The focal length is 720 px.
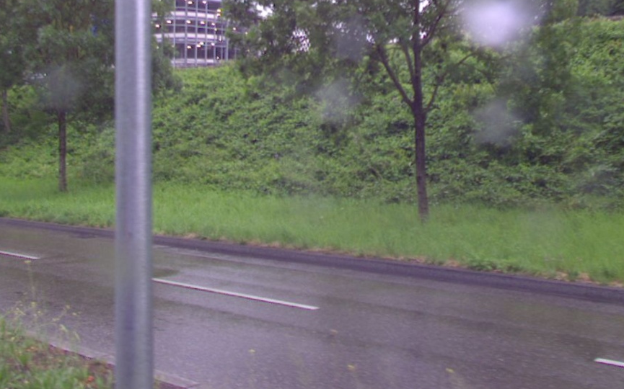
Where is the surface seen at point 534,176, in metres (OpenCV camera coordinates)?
(5.47, -0.44, 17.71)

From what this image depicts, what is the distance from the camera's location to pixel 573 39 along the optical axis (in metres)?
12.6

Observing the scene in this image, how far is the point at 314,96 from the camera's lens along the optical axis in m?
13.4

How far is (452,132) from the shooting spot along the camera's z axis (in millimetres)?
21843

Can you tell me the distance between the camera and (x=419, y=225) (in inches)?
527

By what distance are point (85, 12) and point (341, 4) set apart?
54.1ft

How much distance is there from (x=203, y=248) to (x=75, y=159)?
22.9 m

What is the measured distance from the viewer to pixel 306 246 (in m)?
12.4

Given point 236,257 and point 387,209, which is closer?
point 236,257

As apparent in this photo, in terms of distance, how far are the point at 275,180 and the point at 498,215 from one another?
27.3 feet

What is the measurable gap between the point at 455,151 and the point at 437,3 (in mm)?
5553

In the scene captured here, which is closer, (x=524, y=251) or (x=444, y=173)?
(x=524, y=251)

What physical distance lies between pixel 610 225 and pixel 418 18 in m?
5.27

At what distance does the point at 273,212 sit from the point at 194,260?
3.55 m

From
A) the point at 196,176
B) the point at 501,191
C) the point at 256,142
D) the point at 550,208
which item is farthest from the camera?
the point at 256,142

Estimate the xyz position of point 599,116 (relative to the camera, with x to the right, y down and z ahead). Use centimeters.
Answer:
(789, -209, 1970)

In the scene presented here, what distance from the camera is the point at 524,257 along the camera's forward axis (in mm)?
10335

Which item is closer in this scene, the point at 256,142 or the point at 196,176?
the point at 196,176

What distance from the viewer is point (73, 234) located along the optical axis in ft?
54.9

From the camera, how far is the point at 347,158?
22828 mm

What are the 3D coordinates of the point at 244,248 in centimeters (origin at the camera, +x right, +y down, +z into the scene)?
(-121, 94, 1303)

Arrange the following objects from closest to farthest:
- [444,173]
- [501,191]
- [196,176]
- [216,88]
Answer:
1. [501,191]
2. [444,173]
3. [196,176]
4. [216,88]

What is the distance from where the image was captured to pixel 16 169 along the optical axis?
3276 centimetres
